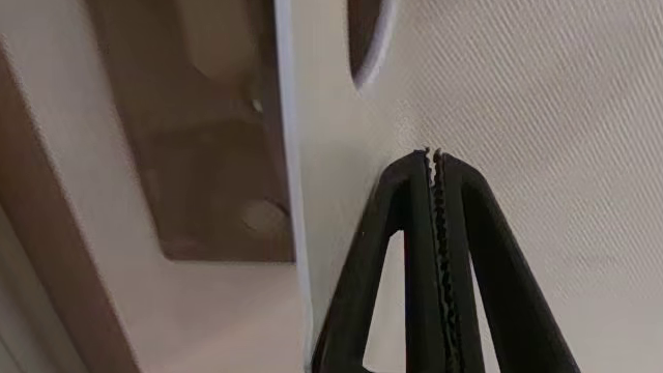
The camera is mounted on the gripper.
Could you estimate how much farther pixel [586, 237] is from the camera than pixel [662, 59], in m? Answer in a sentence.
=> My estimate is 0.046 metres.
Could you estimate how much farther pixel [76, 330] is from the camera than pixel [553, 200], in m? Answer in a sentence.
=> My estimate is 0.594 metres.
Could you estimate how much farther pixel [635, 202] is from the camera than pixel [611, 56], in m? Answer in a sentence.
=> My estimate is 0.031 metres.
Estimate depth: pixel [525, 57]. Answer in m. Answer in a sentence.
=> It's roughly 0.173 metres from the lens.
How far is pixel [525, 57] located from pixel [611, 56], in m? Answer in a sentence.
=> It's about 0.021 metres.
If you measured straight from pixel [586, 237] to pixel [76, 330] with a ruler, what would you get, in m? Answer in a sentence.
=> I'd say 0.720 metres.
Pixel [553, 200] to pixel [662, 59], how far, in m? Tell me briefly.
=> Around 0.056 metres.
